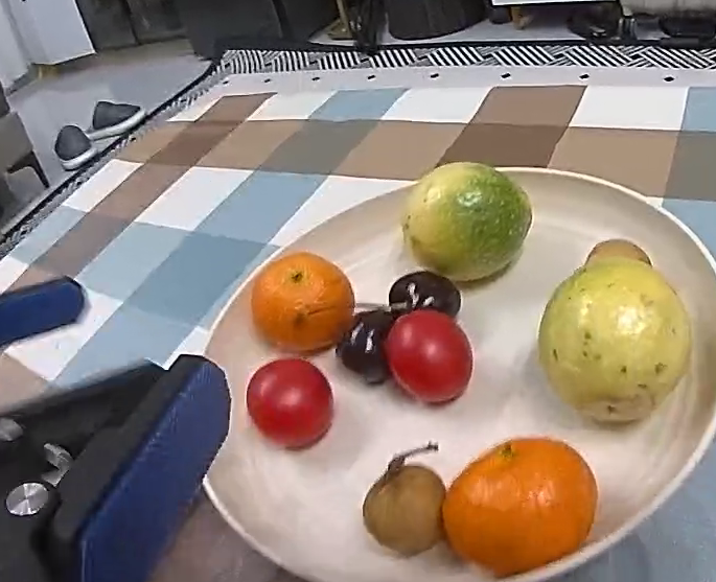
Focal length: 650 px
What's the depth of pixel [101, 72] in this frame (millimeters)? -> 2661 millimeters
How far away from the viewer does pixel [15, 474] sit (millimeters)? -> 125 millimeters
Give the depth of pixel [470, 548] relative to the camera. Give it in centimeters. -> 15.9 centimeters
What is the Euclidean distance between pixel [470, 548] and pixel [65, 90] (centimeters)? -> 300.4 centimeters
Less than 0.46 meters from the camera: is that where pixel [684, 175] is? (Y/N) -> Y
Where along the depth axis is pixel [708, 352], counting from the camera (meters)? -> 0.186 meters
